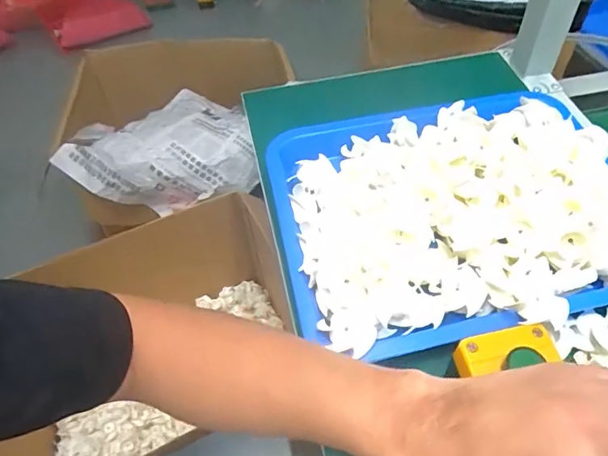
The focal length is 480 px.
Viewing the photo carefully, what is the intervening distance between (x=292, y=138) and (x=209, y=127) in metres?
0.593

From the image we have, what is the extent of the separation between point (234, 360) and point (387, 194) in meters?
0.198

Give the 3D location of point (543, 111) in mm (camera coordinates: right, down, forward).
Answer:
(258, -125, 501)

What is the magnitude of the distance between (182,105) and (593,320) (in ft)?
3.226

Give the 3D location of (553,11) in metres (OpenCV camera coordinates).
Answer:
(0.285, -0.247, 0.531)

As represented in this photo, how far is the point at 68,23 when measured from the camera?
2.099 metres

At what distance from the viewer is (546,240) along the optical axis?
1.256 feet

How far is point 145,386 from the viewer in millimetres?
330

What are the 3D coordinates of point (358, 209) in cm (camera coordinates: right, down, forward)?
(4.9, -1.7, 42.4)

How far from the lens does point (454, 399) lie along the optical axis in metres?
0.243

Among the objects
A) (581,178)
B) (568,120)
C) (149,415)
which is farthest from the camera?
(149,415)

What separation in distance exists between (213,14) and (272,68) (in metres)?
1.153

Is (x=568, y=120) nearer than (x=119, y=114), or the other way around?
(x=568, y=120)

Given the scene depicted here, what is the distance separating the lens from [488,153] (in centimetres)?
43.2

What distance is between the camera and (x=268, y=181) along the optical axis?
0.490 metres

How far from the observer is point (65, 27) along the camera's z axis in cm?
213.6

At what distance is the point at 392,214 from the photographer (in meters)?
0.419

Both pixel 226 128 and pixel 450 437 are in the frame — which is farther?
pixel 226 128

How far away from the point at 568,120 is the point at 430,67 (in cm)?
20.3

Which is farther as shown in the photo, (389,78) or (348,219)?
(389,78)

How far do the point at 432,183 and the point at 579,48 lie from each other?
3.553ft

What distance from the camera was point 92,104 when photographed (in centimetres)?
142.5

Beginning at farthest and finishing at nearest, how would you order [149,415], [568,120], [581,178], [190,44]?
[190,44] → [149,415] → [568,120] → [581,178]
